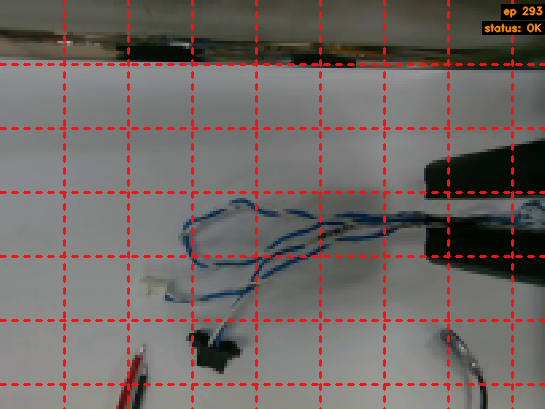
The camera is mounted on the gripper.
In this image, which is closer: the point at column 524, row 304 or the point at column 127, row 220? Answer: the point at column 127, row 220
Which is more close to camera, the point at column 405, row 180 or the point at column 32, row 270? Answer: the point at column 32, row 270
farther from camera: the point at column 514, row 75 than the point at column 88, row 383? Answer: yep
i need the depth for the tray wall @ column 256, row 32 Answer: 97 millimeters
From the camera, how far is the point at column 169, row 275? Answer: 98 millimeters
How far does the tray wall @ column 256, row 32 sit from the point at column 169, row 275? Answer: 75 millimeters
